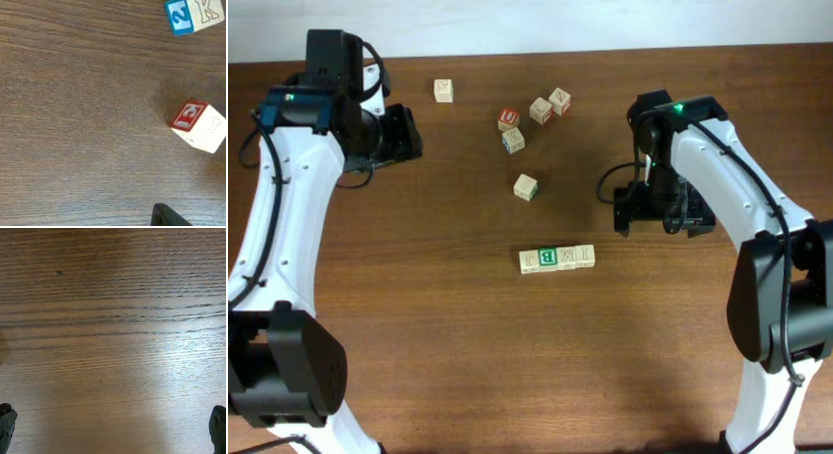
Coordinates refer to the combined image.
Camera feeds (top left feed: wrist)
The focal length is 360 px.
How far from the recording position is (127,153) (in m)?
0.313

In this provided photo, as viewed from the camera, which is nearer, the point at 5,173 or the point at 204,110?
the point at 5,173

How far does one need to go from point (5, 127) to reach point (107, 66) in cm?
9.8

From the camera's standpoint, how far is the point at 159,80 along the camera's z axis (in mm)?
319

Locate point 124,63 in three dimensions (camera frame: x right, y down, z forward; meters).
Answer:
(0.008, -0.042, 0.304)

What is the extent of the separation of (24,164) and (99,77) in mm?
94

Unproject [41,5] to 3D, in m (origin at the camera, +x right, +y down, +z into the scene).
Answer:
(-0.056, -0.085, 0.271)

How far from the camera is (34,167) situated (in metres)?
0.281

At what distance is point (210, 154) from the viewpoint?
0.348m

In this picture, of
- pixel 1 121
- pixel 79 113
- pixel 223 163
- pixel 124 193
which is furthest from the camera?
pixel 223 163

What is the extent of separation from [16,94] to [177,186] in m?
0.168

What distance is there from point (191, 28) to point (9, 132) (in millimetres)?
168

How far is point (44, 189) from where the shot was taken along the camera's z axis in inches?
11.27

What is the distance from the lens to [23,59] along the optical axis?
0.269 m

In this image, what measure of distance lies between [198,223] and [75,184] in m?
0.129

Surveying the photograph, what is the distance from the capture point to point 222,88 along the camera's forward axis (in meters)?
0.346

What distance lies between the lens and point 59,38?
0.279m

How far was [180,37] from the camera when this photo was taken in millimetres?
324

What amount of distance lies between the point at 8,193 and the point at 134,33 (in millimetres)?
169

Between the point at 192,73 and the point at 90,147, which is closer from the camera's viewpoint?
the point at 90,147

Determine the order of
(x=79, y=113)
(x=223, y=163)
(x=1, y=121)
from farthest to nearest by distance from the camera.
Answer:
(x=223, y=163) → (x=79, y=113) → (x=1, y=121)

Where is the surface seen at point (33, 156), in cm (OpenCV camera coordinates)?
(-6.4, 3.5, 28.0)

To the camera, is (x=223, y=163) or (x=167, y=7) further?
(x=223, y=163)
